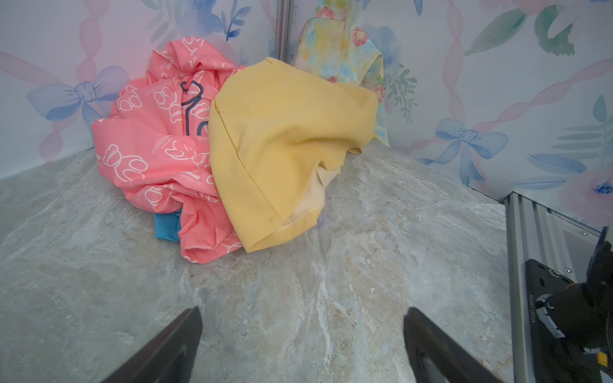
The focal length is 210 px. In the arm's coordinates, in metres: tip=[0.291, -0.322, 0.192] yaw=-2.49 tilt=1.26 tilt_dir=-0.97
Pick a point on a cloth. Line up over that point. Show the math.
Cloth: at (288, 121)
Going straight down, the gripper lands at: (276, 382)
Error right in the picture ≈ -0.008 m (measured parallel to the ground, though from here the point appears right of the landing spot)
Error up in the picture ≈ 0.268 m
Picture right, in the arm's axes = (cos(yaw), sin(yaw)) = (cos(-2.49), sin(-2.49)) = (-0.795, -0.606)
Picture up, in the arm's axes = (-sin(yaw), cos(yaw)) = (0.606, -0.795)
Move = error right × picture right + error up × picture up = -0.008 × (-0.795, -0.606) + 0.268 × (0.606, -0.795) = (0.169, -0.208) m
New position = tip + move = (0.291, -0.322) + (0.169, -0.208) = (0.460, -0.530) m
Length of the move = √(0.169² + (-0.208)²) = 0.268 m
Lined up to begin with (within 0.02 m)? 0.268 ≥ 0.02, so no
